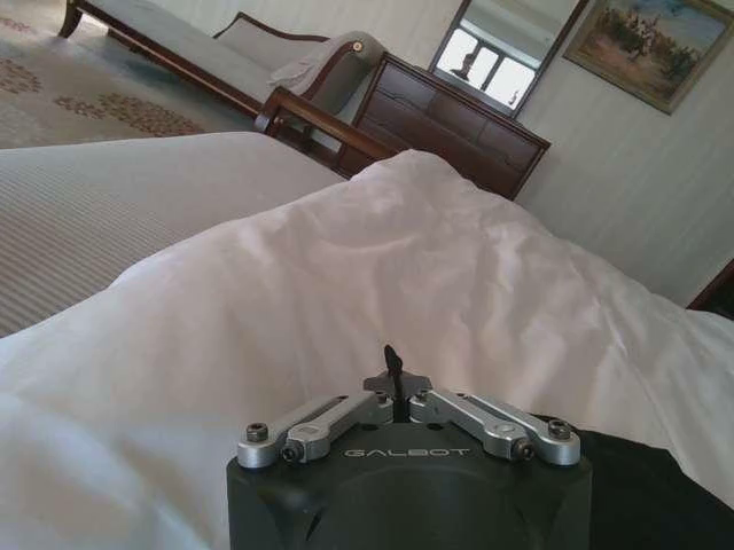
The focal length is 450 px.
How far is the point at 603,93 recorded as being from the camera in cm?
298.5

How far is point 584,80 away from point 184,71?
101.39 inches

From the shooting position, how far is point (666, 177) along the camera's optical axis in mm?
3067

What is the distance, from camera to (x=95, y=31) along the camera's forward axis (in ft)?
11.104

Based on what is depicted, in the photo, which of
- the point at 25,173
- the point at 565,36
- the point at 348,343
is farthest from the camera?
the point at 565,36

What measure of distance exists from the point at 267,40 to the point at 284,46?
0.136 m

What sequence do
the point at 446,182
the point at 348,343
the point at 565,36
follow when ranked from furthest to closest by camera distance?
the point at 565,36 → the point at 446,182 → the point at 348,343

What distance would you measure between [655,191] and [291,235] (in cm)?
346.6

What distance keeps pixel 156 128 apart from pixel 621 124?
289.5cm

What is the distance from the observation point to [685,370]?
0.736m

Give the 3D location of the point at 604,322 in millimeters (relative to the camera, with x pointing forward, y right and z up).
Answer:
(709, 371, -65)

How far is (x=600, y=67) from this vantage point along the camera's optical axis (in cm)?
293.0

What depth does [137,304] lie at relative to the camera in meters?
0.217

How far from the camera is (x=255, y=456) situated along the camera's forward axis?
0.123 meters

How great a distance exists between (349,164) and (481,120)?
860 millimetres

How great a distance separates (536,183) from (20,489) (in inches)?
137.04

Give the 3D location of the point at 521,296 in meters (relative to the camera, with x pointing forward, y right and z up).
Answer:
(0.634, 0.213, -0.021)

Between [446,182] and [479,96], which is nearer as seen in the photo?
[446,182]

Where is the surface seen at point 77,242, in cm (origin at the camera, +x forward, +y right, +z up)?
(57.6, -37.4, 5.0)

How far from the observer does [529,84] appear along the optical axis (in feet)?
9.952

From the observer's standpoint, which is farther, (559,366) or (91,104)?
(91,104)

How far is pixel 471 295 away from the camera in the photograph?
21.48 inches
